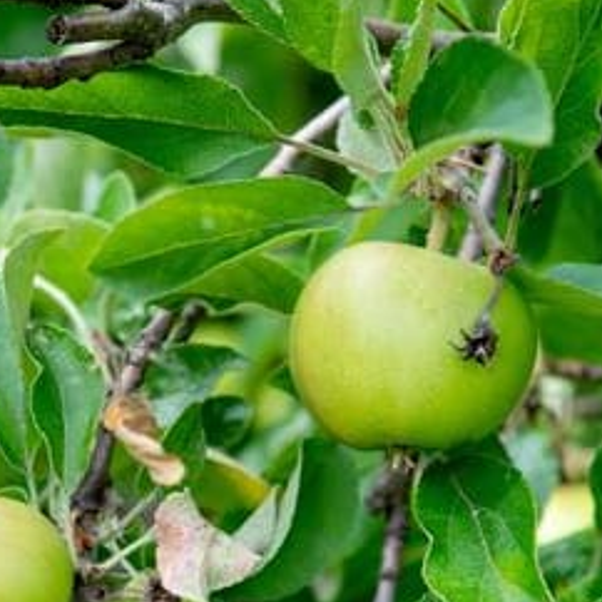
### 5 centimetres of clearance, enough for the curled dry leaf seen at x=197, y=553? Return a boolean.
true

### Is the apple seen at x=409, y=349 more than 10 centimetres in width? Return a boolean.
false

### Compare the depth of the apple seen at x=409, y=349 and the thin twig seen at x=389, y=548; which is closer to the camera?
apple

